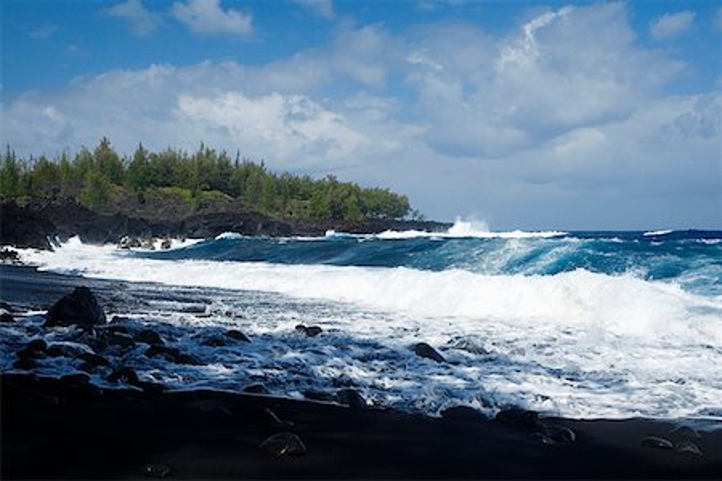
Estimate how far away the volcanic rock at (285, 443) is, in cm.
437.9
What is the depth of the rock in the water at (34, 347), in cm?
716.0
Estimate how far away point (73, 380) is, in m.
5.865
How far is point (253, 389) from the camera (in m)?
6.189
